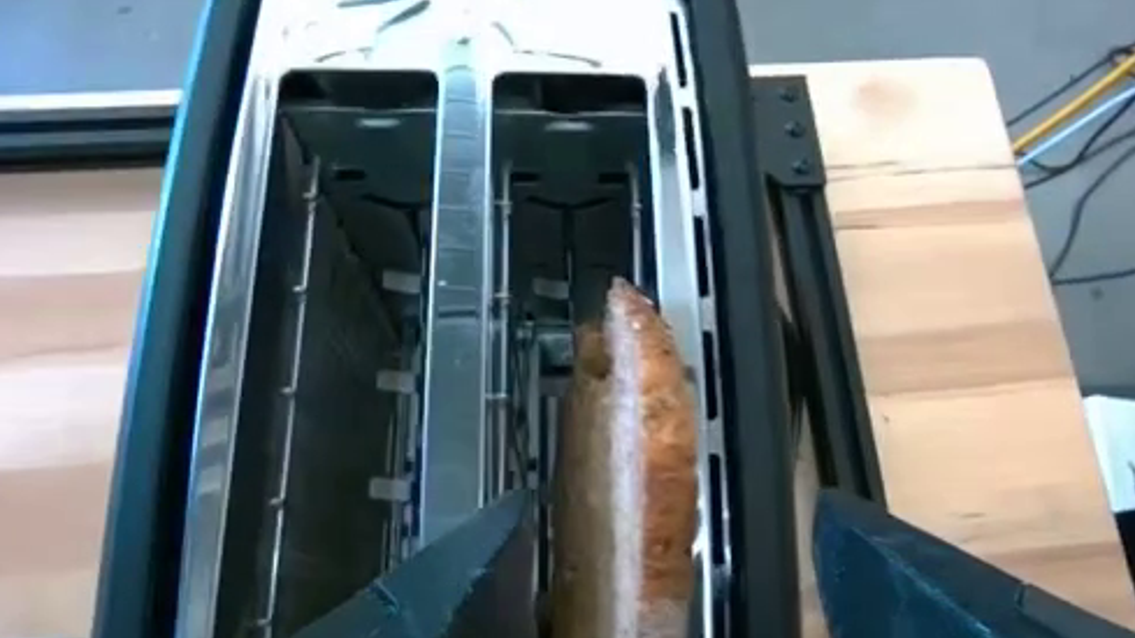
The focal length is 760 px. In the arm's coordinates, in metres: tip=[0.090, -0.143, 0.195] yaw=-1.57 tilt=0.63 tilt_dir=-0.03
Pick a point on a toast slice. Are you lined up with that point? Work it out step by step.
Toast slice: at (625, 490)
Spot straight below the gripper: (672, 552)
Offset right in the picture ≈ -0.009 m
Offset up in the picture ≈ 0.012 m
Picture right, in the arm's axes = (cos(yaw), sin(yaw)) = (cos(-1.57), sin(-1.57)) = (0.001, -1.000)
Picture up, in the arm's axes = (-sin(yaw), cos(yaw)) = (1.000, 0.001)
Move = offset right · picture right + offset up · picture up = -0.009 · (0.001, -1.000) + 0.012 · (1.000, 0.001) = (0.012, 0.009) m
Target = tip + move = (0.090, -0.143) + (0.012, 0.009) = (0.102, -0.134) m
Distance to move = √(0.012² + 0.009²) = 0.015 m
Lined up (within 0.02 m)? 0.015 < 0.02, so yes
